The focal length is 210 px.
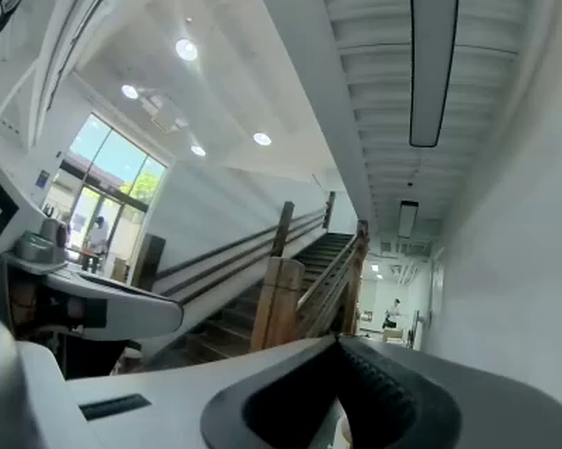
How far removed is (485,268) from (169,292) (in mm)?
2775

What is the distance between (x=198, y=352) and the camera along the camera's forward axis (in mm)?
1893

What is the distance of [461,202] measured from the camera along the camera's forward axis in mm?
1786

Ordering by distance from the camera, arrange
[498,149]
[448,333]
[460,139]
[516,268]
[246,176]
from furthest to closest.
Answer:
1. [246,176]
2. [448,333]
3. [460,139]
4. [498,149]
5. [516,268]

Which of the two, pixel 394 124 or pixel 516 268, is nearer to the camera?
pixel 516 268

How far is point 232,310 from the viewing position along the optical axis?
2437 millimetres

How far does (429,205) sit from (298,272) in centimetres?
245.1

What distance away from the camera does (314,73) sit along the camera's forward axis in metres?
1.15

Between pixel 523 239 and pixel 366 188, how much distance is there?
6.142ft

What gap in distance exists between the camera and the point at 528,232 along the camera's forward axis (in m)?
0.58

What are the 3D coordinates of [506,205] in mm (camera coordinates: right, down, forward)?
(1371, -133, 823)

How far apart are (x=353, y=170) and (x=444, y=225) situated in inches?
75.04

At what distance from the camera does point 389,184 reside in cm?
235.3

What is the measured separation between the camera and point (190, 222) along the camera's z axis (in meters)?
2.26

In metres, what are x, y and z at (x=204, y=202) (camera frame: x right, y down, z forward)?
(-0.866, -0.242, 2.412)

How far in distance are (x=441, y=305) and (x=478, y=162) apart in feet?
6.47

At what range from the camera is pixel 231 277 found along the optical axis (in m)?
2.74

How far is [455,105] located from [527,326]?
5.030 ft

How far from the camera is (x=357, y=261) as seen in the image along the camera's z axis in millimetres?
2891

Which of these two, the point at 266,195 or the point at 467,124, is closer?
the point at 467,124

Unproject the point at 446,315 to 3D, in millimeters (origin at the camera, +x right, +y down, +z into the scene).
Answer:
(1939, 1136, 1902)

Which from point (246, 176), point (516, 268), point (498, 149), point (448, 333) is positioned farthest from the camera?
point (246, 176)

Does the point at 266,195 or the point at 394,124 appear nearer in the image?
the point at 394,124
